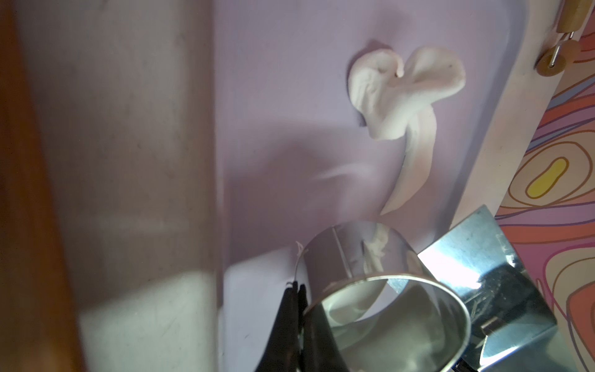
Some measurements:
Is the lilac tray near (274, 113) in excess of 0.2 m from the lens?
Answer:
No
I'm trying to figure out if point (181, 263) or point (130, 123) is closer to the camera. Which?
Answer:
point (130, 123)
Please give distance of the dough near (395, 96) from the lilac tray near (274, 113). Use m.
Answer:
0.057
